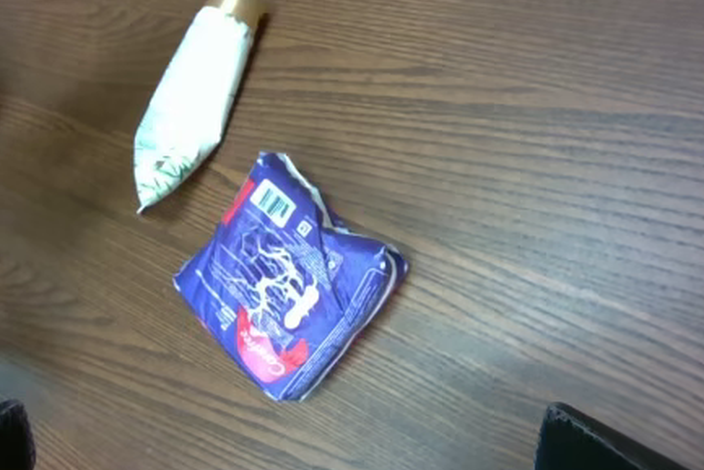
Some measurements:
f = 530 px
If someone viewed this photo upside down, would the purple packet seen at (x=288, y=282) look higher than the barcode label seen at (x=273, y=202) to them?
Yes.
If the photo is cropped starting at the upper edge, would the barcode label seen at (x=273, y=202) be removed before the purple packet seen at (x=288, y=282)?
Yes.
